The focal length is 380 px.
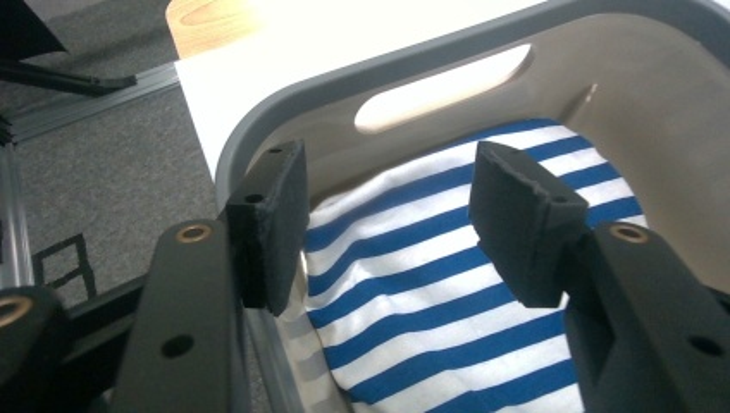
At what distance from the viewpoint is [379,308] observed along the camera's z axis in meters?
0.157

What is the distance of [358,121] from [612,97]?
12.6cm

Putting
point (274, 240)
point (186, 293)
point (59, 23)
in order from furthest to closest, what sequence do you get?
point (59, 23)
point (274, 240)
point (186, 293)

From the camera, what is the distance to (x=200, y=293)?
0.062 metres

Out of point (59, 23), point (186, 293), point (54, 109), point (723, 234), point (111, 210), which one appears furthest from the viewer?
point (59, 23)

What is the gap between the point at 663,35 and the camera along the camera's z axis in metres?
0.151

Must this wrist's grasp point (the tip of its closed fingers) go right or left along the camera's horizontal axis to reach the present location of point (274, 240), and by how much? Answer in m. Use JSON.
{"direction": "left", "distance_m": 0.025}

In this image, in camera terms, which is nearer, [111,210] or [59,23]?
[111,210]

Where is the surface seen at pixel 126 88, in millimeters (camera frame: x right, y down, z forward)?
(-706, -350, 1097)

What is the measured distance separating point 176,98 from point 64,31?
0.504m

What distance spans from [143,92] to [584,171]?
123.0 centimetres

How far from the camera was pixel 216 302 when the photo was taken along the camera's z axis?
6.0cm

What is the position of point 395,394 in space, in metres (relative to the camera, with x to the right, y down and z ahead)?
(0.011, 0.070, 0.138)

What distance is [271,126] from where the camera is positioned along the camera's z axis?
0.131m

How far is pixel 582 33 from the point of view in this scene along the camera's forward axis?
0.511ft

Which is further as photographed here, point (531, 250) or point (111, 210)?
point (111, 210)

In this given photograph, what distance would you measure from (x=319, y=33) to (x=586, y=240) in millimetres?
232

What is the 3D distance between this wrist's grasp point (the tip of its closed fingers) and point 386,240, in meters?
0.060

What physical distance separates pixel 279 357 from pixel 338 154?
0.093 m

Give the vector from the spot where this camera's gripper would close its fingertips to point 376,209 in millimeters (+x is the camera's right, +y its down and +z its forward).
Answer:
(0, 6, 55)

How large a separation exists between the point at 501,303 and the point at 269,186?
4.65 inches

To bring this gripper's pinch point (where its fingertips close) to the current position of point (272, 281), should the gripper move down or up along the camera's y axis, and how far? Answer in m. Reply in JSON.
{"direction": "down", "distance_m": 0.021}

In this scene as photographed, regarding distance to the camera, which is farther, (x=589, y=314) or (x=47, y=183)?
(x=47, y=183)

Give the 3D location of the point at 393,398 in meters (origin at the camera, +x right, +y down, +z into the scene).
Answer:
(0.010, 0.071, 0.138)

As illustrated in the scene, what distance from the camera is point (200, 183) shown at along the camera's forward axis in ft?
3.164

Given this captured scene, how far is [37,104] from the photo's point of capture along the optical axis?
1076 millimetres

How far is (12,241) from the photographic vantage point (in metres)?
0.880
